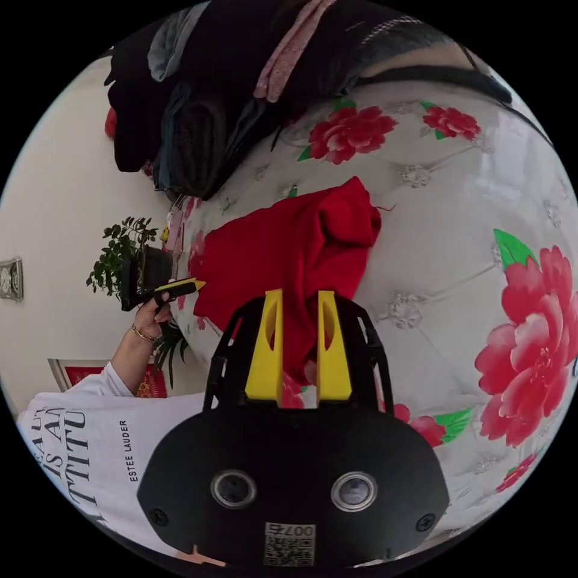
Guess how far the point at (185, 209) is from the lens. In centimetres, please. 71.0
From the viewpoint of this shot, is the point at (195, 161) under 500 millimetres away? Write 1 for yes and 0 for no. 1
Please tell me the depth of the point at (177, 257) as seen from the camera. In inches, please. 27.2
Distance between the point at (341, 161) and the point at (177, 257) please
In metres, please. 0.794
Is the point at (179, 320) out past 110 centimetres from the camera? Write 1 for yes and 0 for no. 0
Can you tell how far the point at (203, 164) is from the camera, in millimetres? 324
